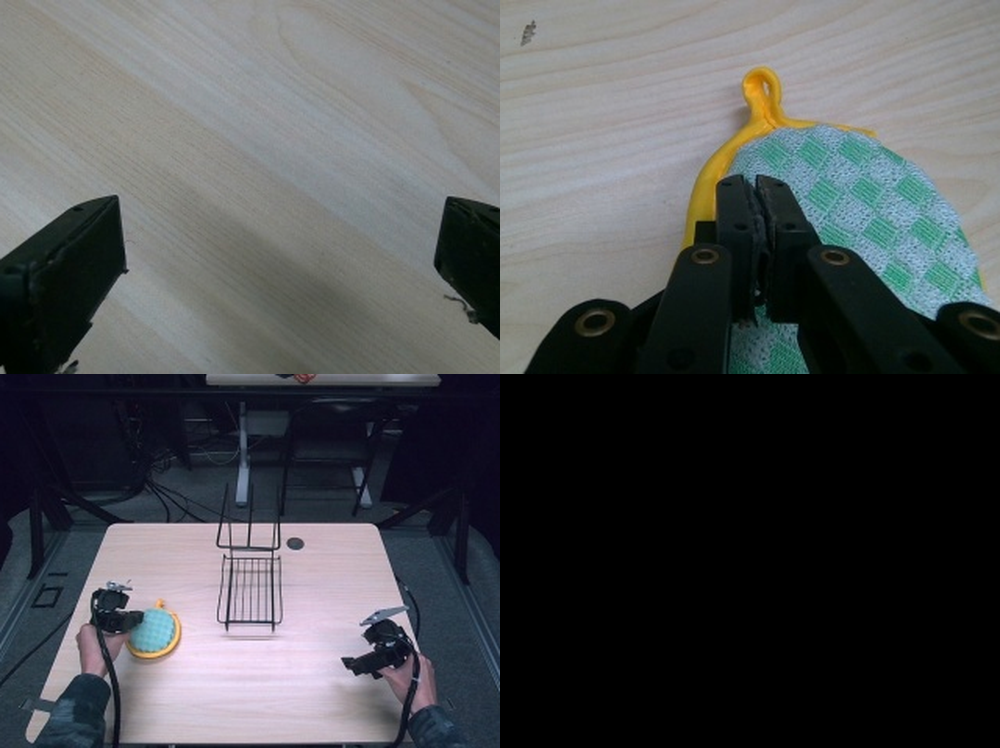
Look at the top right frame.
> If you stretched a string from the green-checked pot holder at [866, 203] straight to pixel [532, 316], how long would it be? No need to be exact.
0.13 m.
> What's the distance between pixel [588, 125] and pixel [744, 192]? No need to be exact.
0.10 m.
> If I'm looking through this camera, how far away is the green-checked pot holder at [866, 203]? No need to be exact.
0.12 m.
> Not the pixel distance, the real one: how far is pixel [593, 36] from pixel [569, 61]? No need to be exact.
0.02 m.
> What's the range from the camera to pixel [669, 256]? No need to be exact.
0.14 m.
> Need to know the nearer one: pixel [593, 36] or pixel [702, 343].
Pixel [702, 343].
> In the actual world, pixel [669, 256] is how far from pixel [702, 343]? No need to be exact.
0.09 m.
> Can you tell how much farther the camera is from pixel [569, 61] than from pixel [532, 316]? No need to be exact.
0.04 m.
